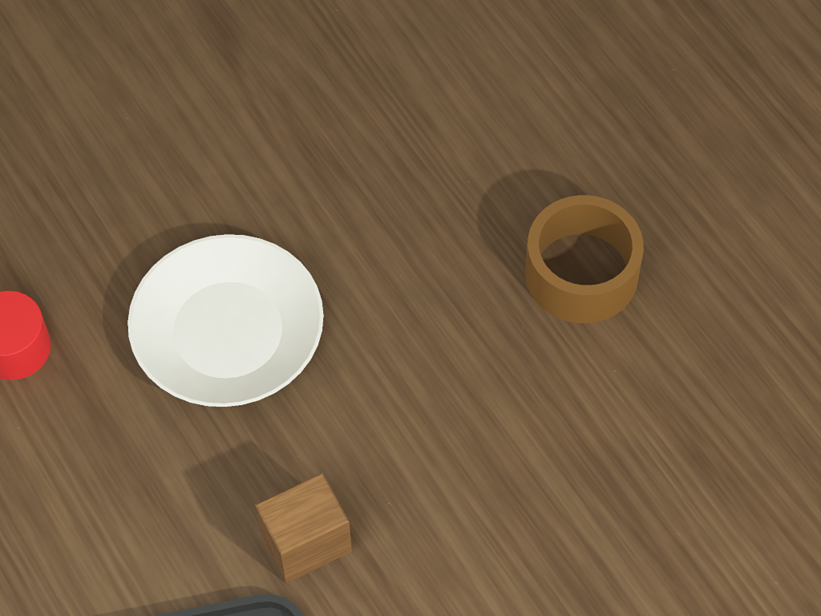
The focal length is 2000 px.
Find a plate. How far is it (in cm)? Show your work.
Pixel: (225, 320)
Edges: (128, 320), (322, 320)
Apparent span = 322 - 128 = 194 px
Physical span ≈ 15.7 cm
Depth = focal length × physical span / apparent span = 2000 × 15.7 / 194 = 161.9 cm
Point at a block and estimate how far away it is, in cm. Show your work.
Pixel: (304, 528)
Edges: (267, 545), (342, 509)
Apparent span = √((342 - 267)² + (545 - 509)²) = 83 px
Physical span ≈ 6.4 cm
Depth = focal length × physical span / apparent span = 2000 × 6.4 / 83 = 154.2 cm
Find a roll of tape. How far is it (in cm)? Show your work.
Pixel: (591, 223)
Edges: (571, 322), (594, 196)
Apparent span = √((594 - 571)² + (322 - 196)²) = 128 px
Physical span ≈ 10.5 cm
Depth = focal length × physical span / apparent span = 2000 × 10.5 / 128 = 164.1 cm
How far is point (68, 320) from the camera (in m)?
1.65
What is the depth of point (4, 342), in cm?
158.9
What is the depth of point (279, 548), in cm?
148.3
